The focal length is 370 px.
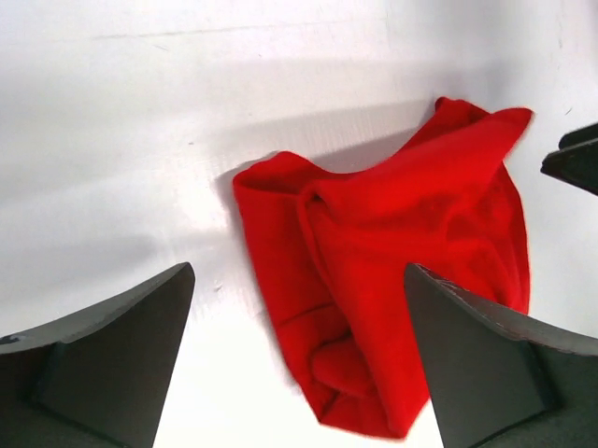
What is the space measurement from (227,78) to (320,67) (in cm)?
6.0

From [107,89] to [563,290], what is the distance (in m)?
0.45

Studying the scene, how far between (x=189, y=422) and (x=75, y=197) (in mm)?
138

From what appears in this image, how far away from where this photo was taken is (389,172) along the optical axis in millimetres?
197

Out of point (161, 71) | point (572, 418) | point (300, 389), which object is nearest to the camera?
point (572, 418)

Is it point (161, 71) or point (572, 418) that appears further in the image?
point (161, 71)

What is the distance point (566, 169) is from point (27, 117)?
0.29 m

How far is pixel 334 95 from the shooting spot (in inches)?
9.00

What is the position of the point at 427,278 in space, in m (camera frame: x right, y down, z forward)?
(0.046, 0.014, 0.124)

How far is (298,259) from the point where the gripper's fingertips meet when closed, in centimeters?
6.8

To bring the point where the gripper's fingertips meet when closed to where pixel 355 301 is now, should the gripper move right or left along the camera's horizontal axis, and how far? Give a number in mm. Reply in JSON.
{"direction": "right", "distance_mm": 34}

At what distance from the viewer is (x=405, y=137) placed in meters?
0.26

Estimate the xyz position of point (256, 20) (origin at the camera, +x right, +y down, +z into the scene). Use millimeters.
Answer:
(-21, -122, 202)

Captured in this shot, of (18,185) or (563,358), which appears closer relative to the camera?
(563,358)

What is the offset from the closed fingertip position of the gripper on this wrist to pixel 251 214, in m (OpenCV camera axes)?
(-0.022, -0.029, 0.056)

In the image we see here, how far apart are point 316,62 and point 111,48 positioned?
0.11 m

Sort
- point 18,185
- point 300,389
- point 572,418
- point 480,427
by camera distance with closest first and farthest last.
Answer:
1. point 572,418
2. point 480,427
3. point 18,185
4. point 300,389

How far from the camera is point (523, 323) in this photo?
0.277 ft

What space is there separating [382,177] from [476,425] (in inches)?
5.15

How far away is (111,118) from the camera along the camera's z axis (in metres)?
0.18

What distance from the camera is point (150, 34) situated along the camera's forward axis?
0.589 feet

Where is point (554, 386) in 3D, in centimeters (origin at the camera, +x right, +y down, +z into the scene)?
(4.4, 2.5, 6.0)

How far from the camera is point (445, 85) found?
0.894ft

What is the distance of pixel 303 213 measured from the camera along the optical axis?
19.2cm

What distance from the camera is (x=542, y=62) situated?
330mm

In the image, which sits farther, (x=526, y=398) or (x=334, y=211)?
(x=334, y=211)

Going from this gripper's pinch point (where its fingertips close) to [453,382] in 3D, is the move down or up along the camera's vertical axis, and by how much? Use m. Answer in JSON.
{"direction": "down", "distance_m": 0.024}
